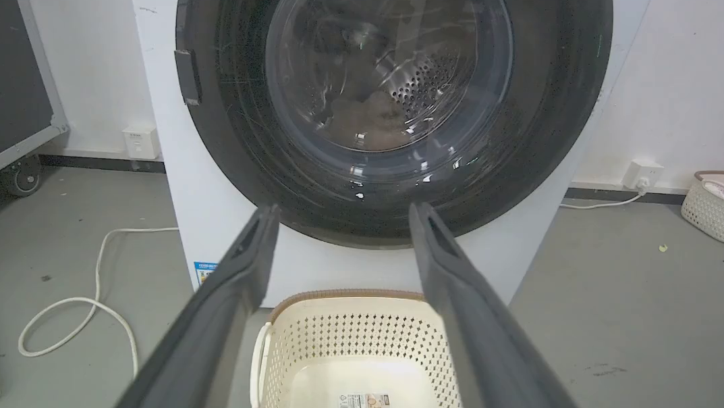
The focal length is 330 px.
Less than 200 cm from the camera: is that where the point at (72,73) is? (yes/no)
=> Yes.
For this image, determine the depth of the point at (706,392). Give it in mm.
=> 613 mm.
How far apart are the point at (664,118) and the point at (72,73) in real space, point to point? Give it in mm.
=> 1841 mm.
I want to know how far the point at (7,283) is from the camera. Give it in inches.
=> 25.9 in.
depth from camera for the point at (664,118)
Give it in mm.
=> 1034 mm.
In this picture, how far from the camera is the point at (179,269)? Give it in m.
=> 0.733 m.
